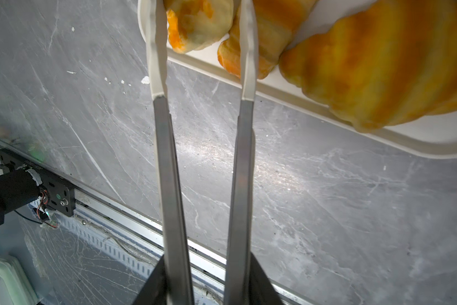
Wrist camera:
If this photo were rotated 90 degrees clockwise, would the croissant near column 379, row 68 end up above or below the pale pastry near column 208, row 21?
below
Which way would a fan aimed from the croissant at the pale pastry push the air, right or left as seen by the camera?
left
